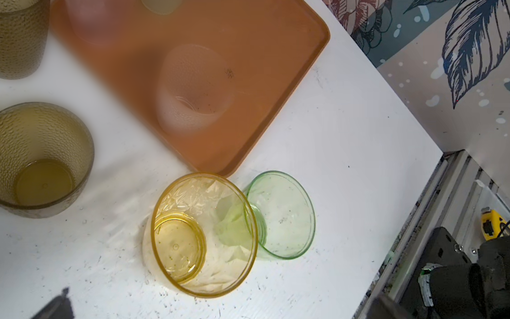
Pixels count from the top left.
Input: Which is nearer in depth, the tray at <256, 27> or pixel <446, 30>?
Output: tray at <256, 27>
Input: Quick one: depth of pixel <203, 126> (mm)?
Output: 296
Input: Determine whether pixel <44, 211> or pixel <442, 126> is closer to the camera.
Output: pixel <44, 211>
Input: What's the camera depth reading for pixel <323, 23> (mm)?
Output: 541
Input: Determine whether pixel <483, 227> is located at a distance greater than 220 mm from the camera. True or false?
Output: True
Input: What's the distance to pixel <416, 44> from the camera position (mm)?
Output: 596
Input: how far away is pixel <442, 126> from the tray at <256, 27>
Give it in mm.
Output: 428
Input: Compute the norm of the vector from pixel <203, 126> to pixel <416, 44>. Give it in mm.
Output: 493
